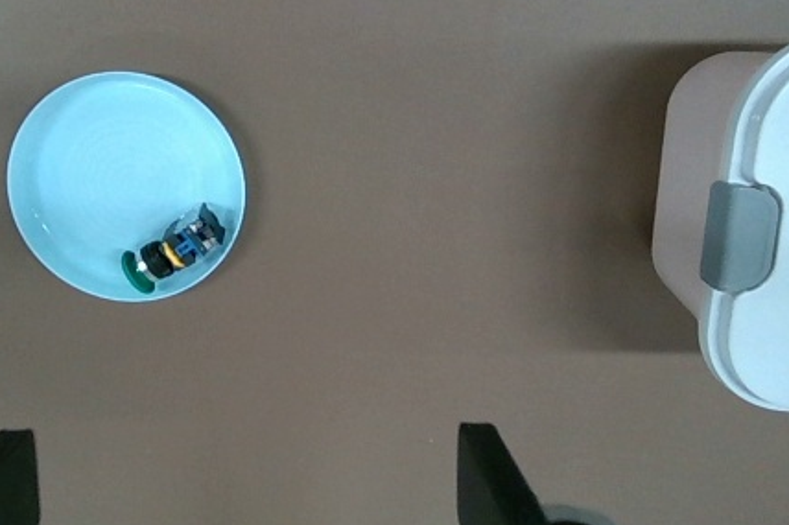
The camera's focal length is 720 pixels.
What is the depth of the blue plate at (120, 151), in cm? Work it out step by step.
Real size ≈ 18.5 cm
Edges: (8, 186), (244, 186)
Apparent size = 244 − 8 = 236 px
Depth = focal length × real size ÷ apparent size = 720 × 18.5 ÷ 236 = 56.4 cm
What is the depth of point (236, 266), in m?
0.583
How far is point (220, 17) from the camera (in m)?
0.538
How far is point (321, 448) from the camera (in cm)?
62.0
